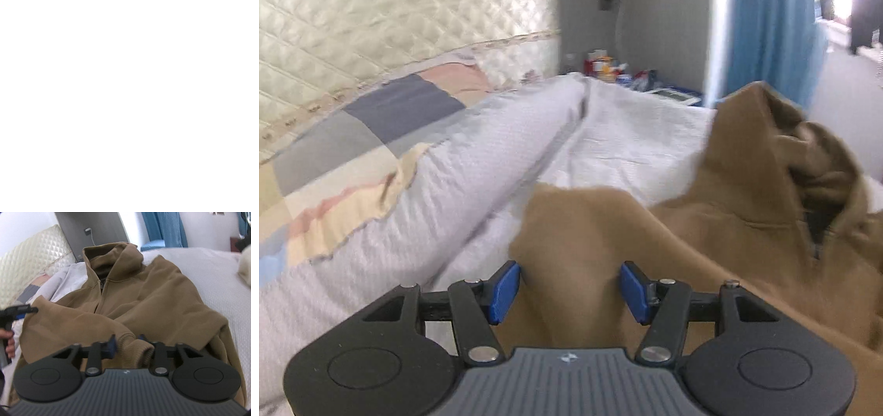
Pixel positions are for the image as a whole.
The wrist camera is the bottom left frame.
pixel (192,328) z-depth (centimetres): 14.0
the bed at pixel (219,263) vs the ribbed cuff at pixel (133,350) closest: ribbed cuff
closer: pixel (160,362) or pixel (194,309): pixel (160,362)
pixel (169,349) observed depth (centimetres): 8.5
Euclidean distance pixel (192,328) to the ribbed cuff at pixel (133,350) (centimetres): 9.1
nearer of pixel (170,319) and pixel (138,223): pixel (170,319)
